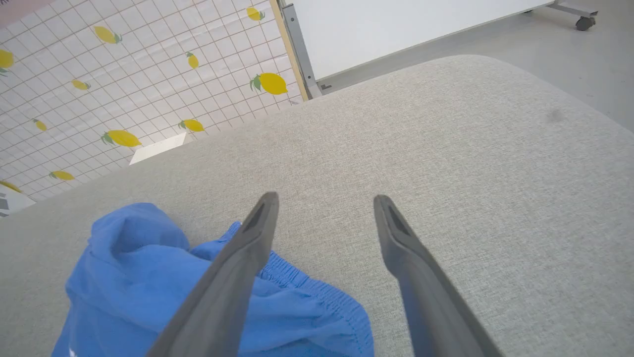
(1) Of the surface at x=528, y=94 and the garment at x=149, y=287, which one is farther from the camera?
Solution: surface at x=528, y=94
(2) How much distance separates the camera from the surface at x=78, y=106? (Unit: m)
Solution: 0.77
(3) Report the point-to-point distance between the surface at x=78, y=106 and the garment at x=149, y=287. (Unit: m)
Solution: 0.97
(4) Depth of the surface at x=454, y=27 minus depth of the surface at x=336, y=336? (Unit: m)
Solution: 0.87
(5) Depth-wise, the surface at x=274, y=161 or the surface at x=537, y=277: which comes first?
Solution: surface at x=537, y=277
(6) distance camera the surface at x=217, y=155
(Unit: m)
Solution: 0.36
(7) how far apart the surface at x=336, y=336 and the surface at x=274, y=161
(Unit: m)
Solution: 0.22
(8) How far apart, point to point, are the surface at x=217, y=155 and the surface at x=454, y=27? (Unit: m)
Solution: 1.13
